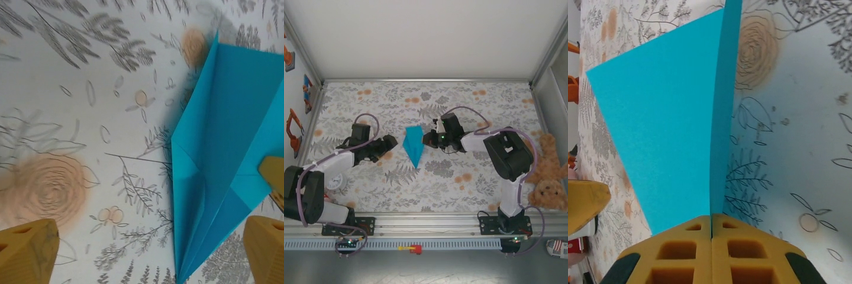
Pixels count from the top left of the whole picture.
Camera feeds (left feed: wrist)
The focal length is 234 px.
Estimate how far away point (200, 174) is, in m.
0.19
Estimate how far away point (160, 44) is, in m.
0.15
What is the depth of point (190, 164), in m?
0.18
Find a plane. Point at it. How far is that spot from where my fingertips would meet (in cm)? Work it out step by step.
Where the fingertips would meet: at (150, 228), depth ≈ 9.3 cm
Plane: at (231, 136), depth ≈ 16.8 cm
Ahead = object depth - fingertip depth = 16.8 - 9.3 = 7.5 cm
Right of the fingertips ≈ 6.0 cm
Down from the fingertips ≈ -3.9 cm
Straight-line distance = √(ahead² + right² + down²) = √(7.5² + 6.0² + (-3.9)²) = 10.4 cm
